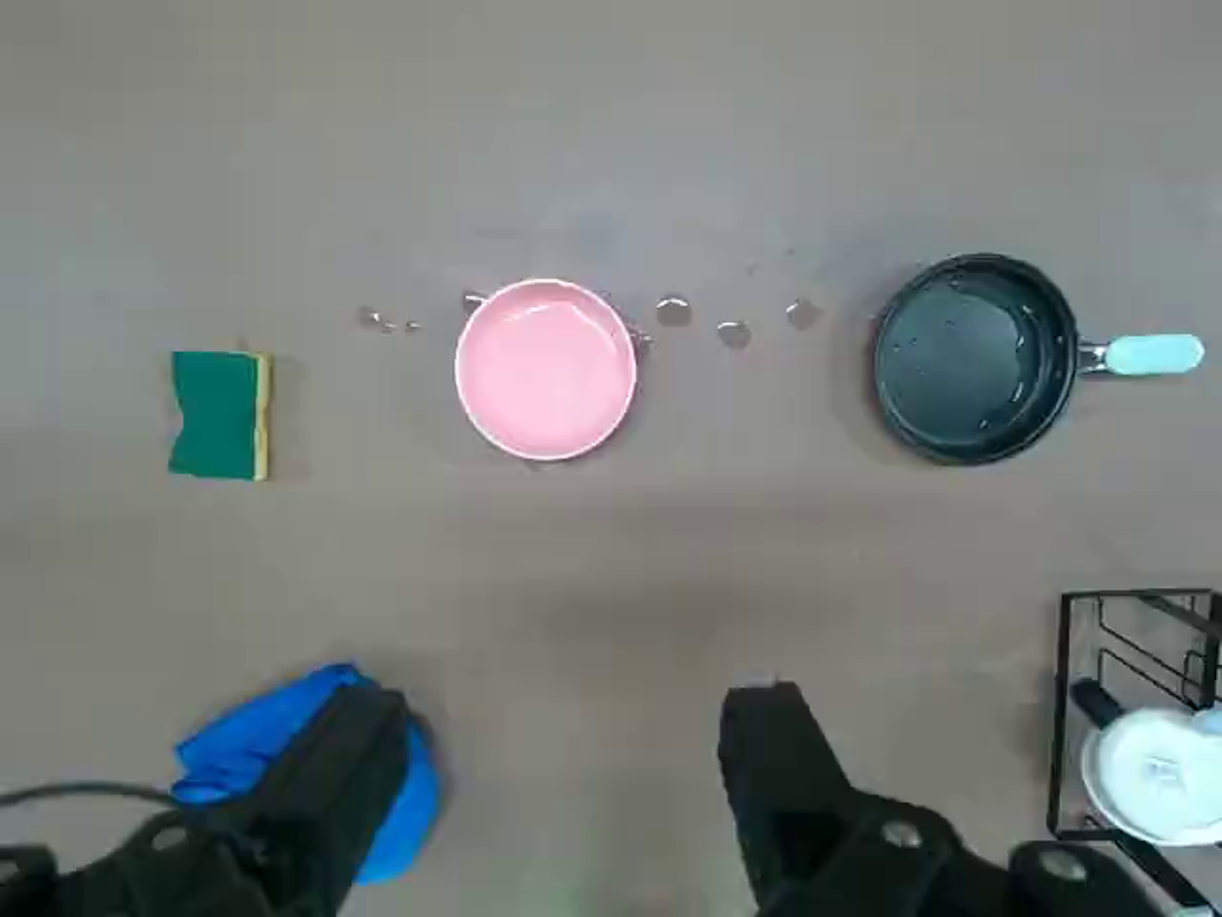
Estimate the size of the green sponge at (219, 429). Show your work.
Real span ≈ 10.2 cm
Edge pixels: (219, 475), (221, 351)
Span in the image = √((221 − 219)² + (475 − 351)²) = 124 px
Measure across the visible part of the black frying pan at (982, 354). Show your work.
Real span ≈ 14.2 cm
Edge pixels: (982, 254), (1058, 414)
Span in the image = √((1058 − 982)² + (414 − 254)²) = 177 px
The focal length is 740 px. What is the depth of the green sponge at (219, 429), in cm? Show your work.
Distance = focal length × real span / span in the image = 740 × 10.2 / 124 = 60.9 cm
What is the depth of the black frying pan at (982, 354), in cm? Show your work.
Distance = focal length × real span / span in the image = 740 × 14.2 / 177 = 59.4 cm
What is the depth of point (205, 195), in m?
0.589
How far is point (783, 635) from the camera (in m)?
0.640
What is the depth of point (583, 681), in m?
0.648
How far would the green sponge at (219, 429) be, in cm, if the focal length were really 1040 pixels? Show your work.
Distance = focal length × real span / span in the image = 1040 × 10.2 / 124 = 85.5 cm
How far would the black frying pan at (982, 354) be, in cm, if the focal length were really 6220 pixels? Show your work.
Distance = focal length × real span / span in the image = 6220 × 14.2 / 177 = 499.0 cm
